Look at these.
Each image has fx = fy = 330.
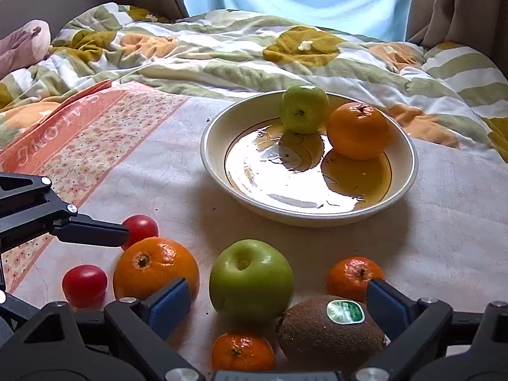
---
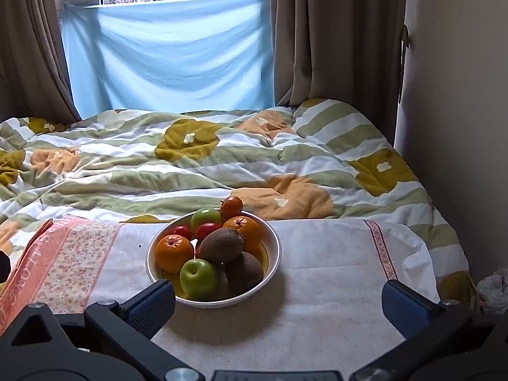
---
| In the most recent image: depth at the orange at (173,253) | 0.437 m |
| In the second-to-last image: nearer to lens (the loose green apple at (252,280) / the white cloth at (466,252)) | the loose green apple |
